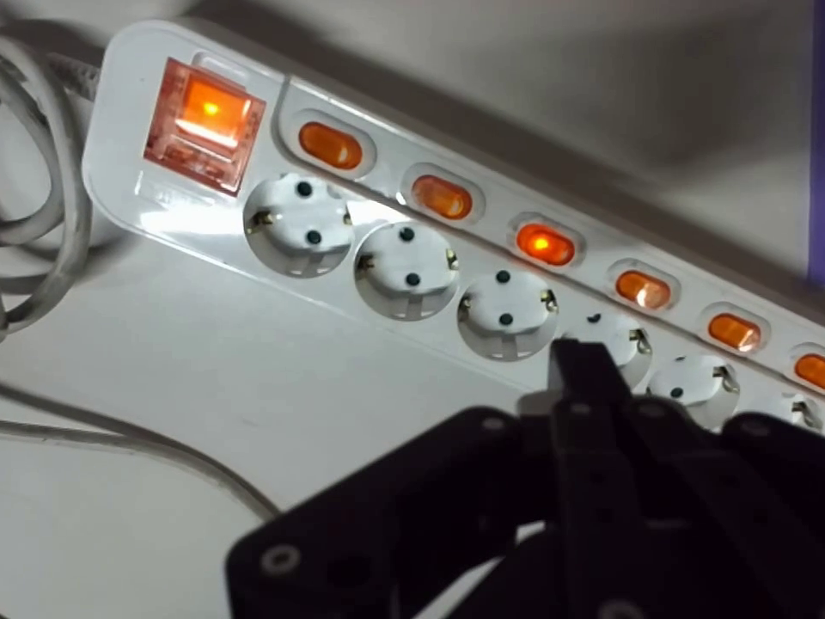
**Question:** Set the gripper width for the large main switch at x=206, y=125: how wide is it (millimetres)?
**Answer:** I'd say 33 mm.

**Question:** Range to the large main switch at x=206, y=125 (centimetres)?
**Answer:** I'd estimate 21.2 cm.

